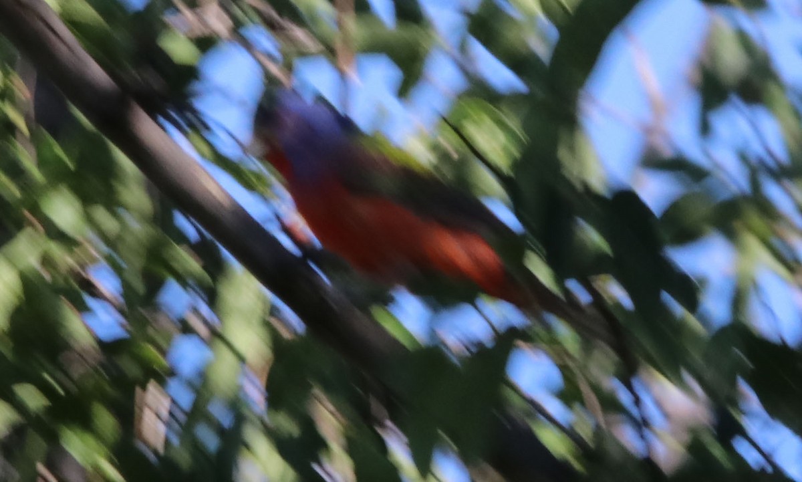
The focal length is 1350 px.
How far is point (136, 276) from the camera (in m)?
0.357
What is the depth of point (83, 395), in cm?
35.3
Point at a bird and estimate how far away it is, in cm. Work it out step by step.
Pixel: (393, 212)
Endpoints: (254, 120), (577, 320)
Apparent size = sqrt((577 - 254)**2 + (320 - 120)**2) = 380 px
True size ~ 12.0 cm
Depth = focal length * true size / apparent size = 1350 * 12.0 / 380 = 42.6 cm
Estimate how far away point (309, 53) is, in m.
0.359
